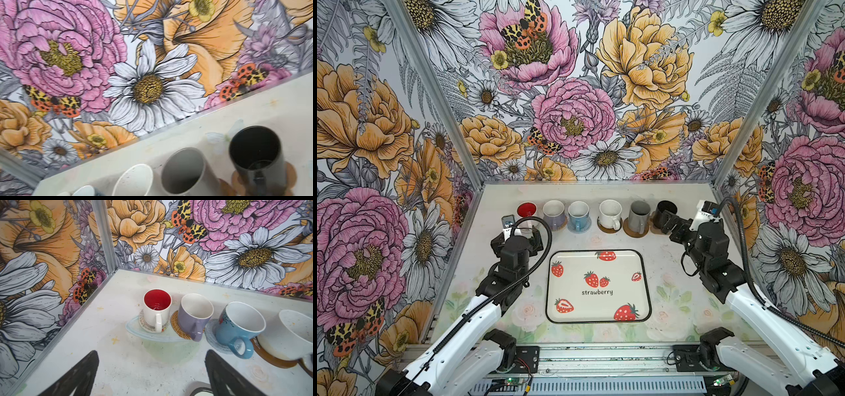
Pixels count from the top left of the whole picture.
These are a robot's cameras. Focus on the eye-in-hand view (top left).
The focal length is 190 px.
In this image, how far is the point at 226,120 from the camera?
47.6cm

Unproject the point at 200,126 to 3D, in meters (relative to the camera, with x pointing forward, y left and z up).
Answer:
(0.523, -0.128, -0.077)

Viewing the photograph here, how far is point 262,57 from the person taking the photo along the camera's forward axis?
476mm

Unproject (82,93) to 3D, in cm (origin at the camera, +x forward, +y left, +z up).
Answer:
(61.7, 21.1, 0.8)

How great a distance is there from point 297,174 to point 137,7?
465mm

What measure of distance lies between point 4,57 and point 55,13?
20.0 cm

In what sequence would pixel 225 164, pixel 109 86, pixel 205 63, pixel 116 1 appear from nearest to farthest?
pixel 225 164, pixel 116 1, pixel 205 63, pixel 109 86

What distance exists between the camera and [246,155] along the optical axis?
0.313 m

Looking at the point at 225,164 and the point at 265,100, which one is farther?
the point at 265,100

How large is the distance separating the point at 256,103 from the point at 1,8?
2.081 ft

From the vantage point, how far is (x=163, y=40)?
49.3cm

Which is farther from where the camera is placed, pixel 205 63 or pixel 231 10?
pixel 205 63

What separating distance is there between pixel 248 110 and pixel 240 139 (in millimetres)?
190

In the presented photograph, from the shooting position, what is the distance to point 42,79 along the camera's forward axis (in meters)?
0.610

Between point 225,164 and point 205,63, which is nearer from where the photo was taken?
point 225,164

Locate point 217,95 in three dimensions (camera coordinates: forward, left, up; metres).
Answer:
(0.559, -0.191, 0.005)

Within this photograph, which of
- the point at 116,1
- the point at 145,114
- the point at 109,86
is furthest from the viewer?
the point at 145,114

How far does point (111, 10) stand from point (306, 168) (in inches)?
20.15

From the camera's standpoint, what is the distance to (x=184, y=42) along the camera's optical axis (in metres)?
0.487

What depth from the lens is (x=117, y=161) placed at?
62.7 centimetres

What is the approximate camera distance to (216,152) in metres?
0.422

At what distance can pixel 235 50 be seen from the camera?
18.76 inches

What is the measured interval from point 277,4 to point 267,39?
0.239 feet
